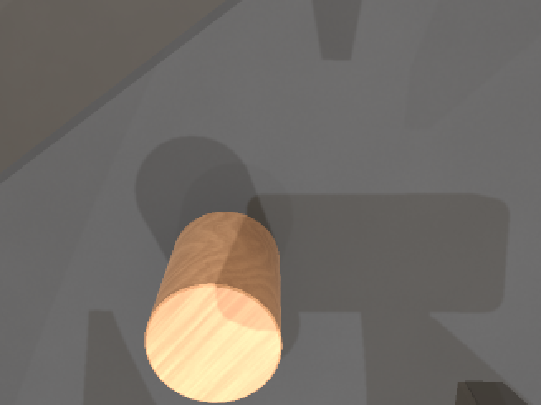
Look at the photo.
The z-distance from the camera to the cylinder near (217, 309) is 119 mm.
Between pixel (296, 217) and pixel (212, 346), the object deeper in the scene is pixel (296, 217).
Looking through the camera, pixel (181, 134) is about 148 mm away.
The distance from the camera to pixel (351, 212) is 154 mm.
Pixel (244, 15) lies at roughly 139 mm from the camera.
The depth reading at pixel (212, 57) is 142 mm.
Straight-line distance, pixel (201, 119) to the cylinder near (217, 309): 47 mm.
